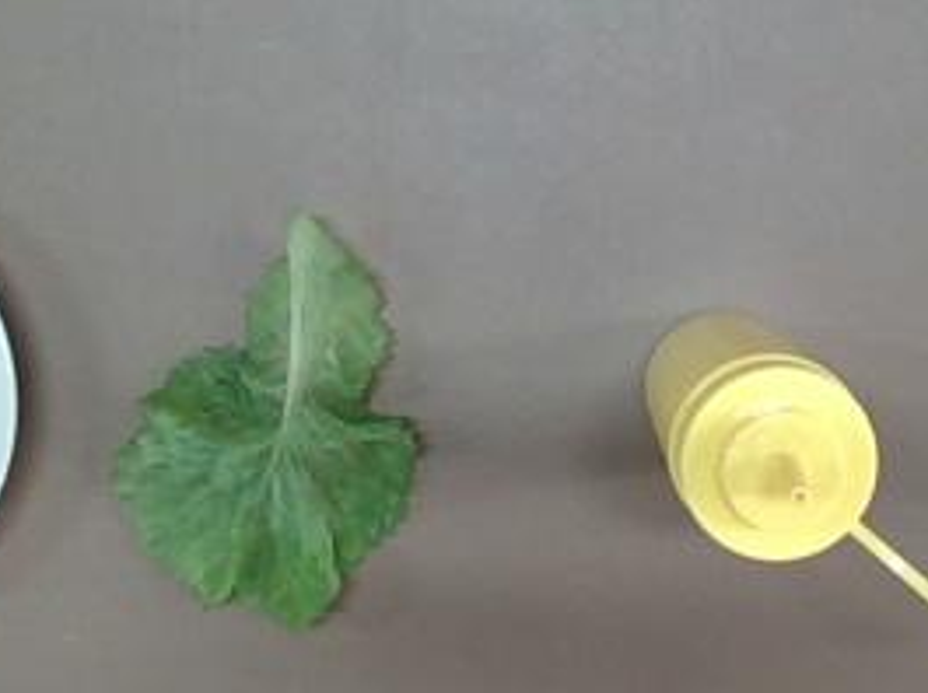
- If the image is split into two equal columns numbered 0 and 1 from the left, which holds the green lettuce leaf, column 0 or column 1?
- Column 0.
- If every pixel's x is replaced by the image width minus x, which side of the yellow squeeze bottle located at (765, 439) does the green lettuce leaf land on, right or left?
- Right.
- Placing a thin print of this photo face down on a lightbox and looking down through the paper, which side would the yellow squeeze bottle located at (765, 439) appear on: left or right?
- Left.
